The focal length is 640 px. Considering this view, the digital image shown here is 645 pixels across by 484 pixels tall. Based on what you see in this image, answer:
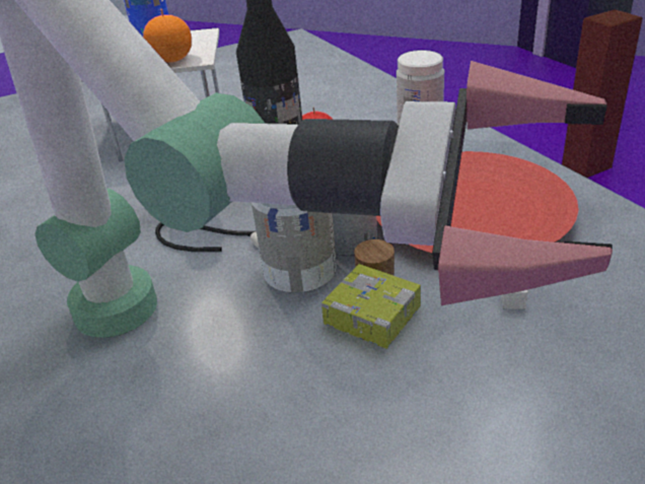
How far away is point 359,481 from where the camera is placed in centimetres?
50.6

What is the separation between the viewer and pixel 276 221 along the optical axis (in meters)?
0.646

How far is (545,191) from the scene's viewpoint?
81.2 cm

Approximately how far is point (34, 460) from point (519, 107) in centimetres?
48.3

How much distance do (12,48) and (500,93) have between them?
0.374 meters

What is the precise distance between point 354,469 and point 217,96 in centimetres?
31.0

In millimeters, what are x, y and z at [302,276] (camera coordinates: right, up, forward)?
(-21, -37, 685)

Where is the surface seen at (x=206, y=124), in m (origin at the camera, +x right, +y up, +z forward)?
(-0.073, 0.074, 0.401)

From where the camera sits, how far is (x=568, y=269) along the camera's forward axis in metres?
0.319

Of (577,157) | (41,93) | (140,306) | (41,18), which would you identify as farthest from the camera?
(577,157)

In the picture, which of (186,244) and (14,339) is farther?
(186,244)

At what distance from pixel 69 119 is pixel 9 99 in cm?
82.9

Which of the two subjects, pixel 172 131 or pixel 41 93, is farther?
pixel 41 93

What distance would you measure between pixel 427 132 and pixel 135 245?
529 millimetres

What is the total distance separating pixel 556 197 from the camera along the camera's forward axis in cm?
79.4

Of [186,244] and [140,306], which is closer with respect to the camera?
[140,306]

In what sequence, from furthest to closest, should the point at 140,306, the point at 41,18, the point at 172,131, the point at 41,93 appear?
the point at 140,306, the point at 41,93, the point at 41,18, the point at 172,131

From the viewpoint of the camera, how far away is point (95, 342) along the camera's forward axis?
667 millimetres

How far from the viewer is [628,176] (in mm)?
2571

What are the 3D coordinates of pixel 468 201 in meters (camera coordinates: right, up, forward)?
(0.190, 0.053, 0.822)

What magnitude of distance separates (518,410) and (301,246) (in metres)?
0.265

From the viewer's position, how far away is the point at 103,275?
0.646 metres

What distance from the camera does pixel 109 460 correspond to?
54.5 centimetres
